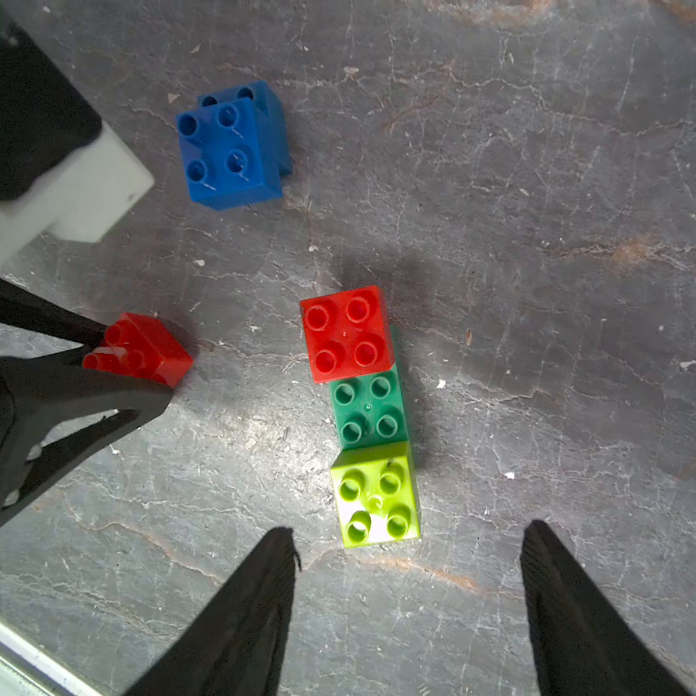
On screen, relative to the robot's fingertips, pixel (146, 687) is lower.
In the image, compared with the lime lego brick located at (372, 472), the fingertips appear lower.
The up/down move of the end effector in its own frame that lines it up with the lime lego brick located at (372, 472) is 0.026 m down.
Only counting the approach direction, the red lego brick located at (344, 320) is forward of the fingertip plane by 0.077 m.
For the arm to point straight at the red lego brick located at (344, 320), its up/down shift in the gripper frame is 0.026 m up.
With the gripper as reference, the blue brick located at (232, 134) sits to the left.
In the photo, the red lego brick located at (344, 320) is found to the left of the gripper.
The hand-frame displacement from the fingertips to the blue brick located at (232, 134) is 0.067 m left, 0.086 m up and 0.103 m forward.
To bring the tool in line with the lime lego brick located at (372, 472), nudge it left.
